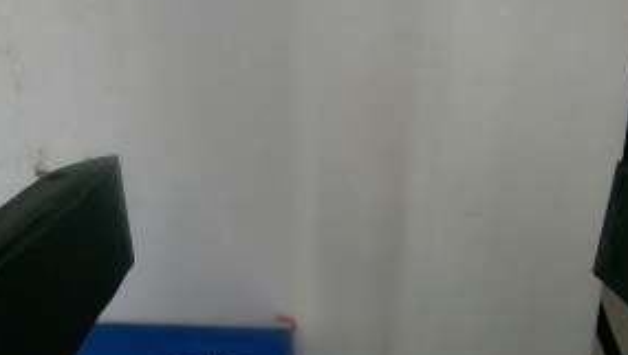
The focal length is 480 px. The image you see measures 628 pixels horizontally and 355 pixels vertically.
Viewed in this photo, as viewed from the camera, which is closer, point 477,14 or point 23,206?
point 23,206

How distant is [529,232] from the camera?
21.2 centimetres

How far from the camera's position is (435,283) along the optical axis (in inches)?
8.78

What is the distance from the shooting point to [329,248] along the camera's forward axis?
22.1cm

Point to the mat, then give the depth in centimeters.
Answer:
(289,91), 20.0 centimeters

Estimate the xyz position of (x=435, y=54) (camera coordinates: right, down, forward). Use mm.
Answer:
(49, -50, 191)

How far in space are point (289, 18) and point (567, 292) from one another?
0.17 meters

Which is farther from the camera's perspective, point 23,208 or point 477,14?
point 477,14

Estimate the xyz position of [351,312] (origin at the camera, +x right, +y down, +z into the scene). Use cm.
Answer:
(1.8, 6.4, 23.1)

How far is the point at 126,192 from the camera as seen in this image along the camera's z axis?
22.1 centimetres

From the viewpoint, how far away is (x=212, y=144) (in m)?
0.21

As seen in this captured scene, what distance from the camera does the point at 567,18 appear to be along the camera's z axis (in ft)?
0.60

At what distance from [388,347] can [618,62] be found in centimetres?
16.1

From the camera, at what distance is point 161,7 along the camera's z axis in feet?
0.63

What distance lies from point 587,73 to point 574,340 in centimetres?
12.5

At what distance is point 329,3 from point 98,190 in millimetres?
134

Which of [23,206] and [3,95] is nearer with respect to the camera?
[23,206]

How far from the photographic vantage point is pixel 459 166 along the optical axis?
0.20 m
